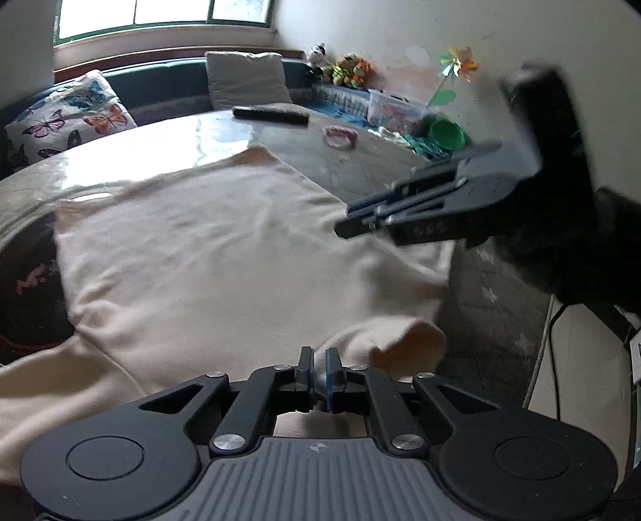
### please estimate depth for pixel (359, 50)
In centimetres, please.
200.0 cm

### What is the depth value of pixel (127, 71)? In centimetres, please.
124.2 cm

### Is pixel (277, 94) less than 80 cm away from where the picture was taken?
no

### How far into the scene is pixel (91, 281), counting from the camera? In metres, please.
0.192 m

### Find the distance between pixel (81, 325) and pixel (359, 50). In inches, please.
101.2 in

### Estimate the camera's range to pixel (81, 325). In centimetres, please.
14.5 cm

